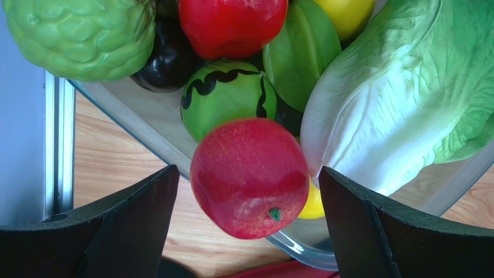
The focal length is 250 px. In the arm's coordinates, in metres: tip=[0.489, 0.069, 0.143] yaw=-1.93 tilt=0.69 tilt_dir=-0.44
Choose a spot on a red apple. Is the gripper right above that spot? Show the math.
Red apple: pixel (243, 202)
Going straight down, the gripper lands at: (249, 173)
Gap right in the picture ≈ -0.004 m
Gap up in the picture ≈ -0.012 m
Picture right, in the arm's axes = (cos(yaw), sin(yaw)) = (cos(-1.93), sin(-1.93)) = (-0.352, -0.936)
Picture up, in the arm's axes = (-sin(yaw), cos(yaw)) = (0.936, -0.352)
Move = gap right * picture right + gap up * picture up = -0.004 * (-0.352, -0.936) + (-0.012) * (0.936, -0.352) = (-0.010, 0.008) m
Target = tip + move = (0.489, 0.069) + (-0.010, 0.008) = (0.479, 0.077) m
Distance to move = sqrt((-0.010)^2 + 0.008^2) = 0.013 m
Lined up (within 0.02 m)? 0.013 < 0.02, so yes
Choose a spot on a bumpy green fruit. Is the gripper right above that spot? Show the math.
Bumpy green fruit: pixel (81, 34)
Going straight down, the gripper lands at: (249, 173)
Gap right in the picture ≈ -0.086 m
Gap up in the picture ≈ 0.076 m
Picture right, in the arm's axes = (cos(yaw), sin(yaw)) = (cos(-1.93), sin(-1.93)) = (-0.352, -0.936)
Picture up, in the arm's axes = (-sin(yaw), cos(yaw)) = (0.936, -0.352)
Move = gap right * picture right + gap up * picture up = -0.086 * (-0.352, -0.936) + 0.076 * (0.936, -0.352) = (0.101, 0.054) m
Target = tip + move = (0.489, 0.069) + (0.101, 0.054) = (0.590, 0.123) m
Distance to move = sqrt(0.101^2 + 0.054^2) = 0.115 m
Lined up (within 0.02 m)? 0.115 >= 0.02, so no
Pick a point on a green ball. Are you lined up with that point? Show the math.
Green ball: pixel (223, 101)
Going straight down, the gripper lands at: (249, 173)
Gap right in the picture ≈ -0.016 m
Gap up in the picture ≈ 0.041 m
Picture right, in the arm's axes = (cos(yaw), sin(yaw)) = (cos(-1.93), sin(-1.93)) = (-0.352, -0.936)
Picture up, in the arm's axes = (-sin(yaw), cos(yaw)) = (0.936, -0.352)
Move = gap right * picture right + gap up * picture up = -0.016 * (-0.352, -0.936) + 0.041 * (0.936, -0.352) = (0.044, 0.001) m
Target = tip + move = (0.489, 0.069) + (0.044, 0.001) = (0.533, 0.070) m
Distance to move = sqrt(0.044^2 + 0.001^2) = 0.044 m
Lined up (within 0.02 m)? 0.044 >= 0.02, so no
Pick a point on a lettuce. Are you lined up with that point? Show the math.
Lettuce: pixel (400, 87)
Going straight down, the gripper lands at: (249, 173)
Gap right in the picture ≈ 0.089 m
Gap up in the picture ≈ 0.051 m
Picture right, in the arm's axes = (cos(yaw), sin(yaw)) = (cos(-1.93), sin(-1.93)) = (-0.352, -0.936)
Picture up, in the arm's axes = (-sin(yaw), cos(yaw)) = (0.936, -0.352)
Move = gap right * picture right + gap up * picture up = 0.089 * (-0.352, -0.936) + 0.051 * (0.936, -0.352) = (0.016, -0.101) m
Target = tip + move = (0.489, 0.069) + (0.016, -0.101) = (0.505, -0.032) m
Distance to move = sqrt(0.016^2 + (-0.101)^2) = 0.102 m
Lined up (within 0.02 m)? 0.102 >= 0.02, so no
